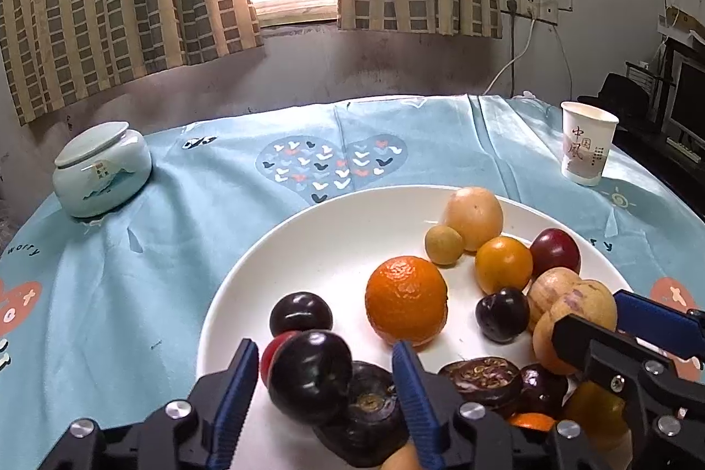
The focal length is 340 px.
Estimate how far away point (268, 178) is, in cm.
33.7
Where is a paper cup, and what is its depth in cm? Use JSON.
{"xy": [588, 127], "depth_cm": 25.1}
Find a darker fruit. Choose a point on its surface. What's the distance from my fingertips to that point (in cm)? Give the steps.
Where the fingertips would meet: at (323, 346), depth ≈ 13.1 cm
Darker fruit: at (310, 372), depth ≈ 11.4 cm
Ahead = object depth − fingertip depth = 11.4 − 13.1 = -1.7 cm
Right of the fingertips ≈ -0.4 cm
Down from the fingertips ≈ 0.5 cm
Straight-line distance = √(ahead² + right² + down²) = √((-1.7)² + (-0.4)² + 0.5²) = 1.8 cm
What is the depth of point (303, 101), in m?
0.93
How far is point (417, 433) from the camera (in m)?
0.08
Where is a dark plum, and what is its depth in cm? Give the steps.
Position in the image: (297, 310)
Edge pixels: (270, 316), (329, 309)
Span in pixels = √((329 − 270)² + (316 − 309)²) = 59 px
True span ≈ 3.1 cm
Distance = focal length × true span / span in pixels = 340 × 3.1 / 59 = 17.9 cm
